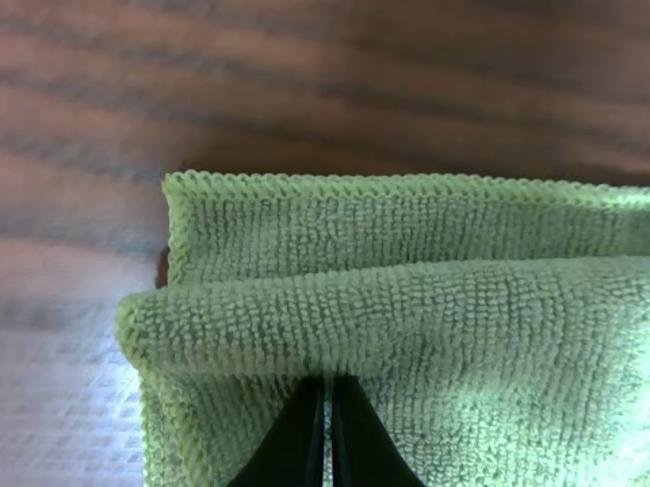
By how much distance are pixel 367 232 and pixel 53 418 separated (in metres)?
0.080

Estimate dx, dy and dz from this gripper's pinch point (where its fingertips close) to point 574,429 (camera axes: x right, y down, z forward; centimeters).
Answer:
(5.6, 0.7, 0.0)

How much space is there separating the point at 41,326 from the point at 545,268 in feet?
0.346

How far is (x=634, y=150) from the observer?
0.095 m

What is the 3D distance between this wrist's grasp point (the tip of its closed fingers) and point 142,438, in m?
0.041

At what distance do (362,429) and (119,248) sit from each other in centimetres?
6.0

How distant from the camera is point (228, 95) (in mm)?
87

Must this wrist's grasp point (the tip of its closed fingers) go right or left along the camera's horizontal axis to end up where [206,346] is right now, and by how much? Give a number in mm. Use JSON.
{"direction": "left", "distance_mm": 21}

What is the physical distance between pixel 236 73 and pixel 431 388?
75 millimetres

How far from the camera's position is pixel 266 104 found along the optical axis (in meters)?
0.088

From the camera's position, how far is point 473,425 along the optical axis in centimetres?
9.4

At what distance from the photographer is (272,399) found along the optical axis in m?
0.088

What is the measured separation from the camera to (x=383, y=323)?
0.083m

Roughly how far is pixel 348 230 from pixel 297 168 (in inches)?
0.66

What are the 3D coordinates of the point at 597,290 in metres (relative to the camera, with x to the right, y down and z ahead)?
(0.054, 0.009, 0.087)

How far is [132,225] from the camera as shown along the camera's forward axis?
0.295ft

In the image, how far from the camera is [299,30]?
86 millimetres

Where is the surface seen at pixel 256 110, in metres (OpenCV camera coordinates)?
(-0.014, -0.027, 0.088)

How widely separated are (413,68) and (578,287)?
0.055m

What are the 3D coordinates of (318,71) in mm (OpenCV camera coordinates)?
(-1, -34, 87)

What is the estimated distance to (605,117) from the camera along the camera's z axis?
0.093 metres
